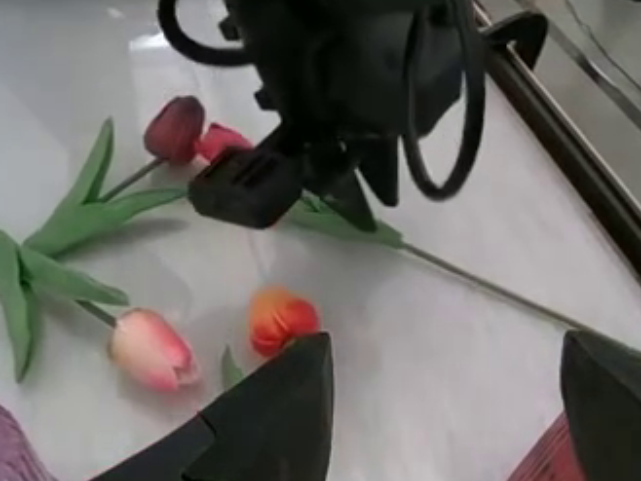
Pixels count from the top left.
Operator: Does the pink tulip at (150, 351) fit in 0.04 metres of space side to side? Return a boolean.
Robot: true
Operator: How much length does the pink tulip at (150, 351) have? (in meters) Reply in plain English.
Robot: The true length of the pink tulip at (150, 351), not its pixel size, is 0.045 metres.
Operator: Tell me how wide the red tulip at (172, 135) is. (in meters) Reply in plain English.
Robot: Side to side, the width of the red tulip at (172, 135) is about 0.030 metres.
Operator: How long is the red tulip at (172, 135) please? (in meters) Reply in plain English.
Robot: The real-world length of the red tulip at (172, 135) comes to approximately 0.042 metres.
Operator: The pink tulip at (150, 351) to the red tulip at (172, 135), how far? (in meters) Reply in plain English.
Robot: Going straight from the pink tulip at (150, 351) to the red tulip at (172, 135) covers 0.158 metres.
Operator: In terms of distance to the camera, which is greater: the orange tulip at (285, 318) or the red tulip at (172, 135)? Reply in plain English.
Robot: Given the orange tulip at (285, 318) and the red tulip at (172, 135), the farther one from the lens is the red tulip.
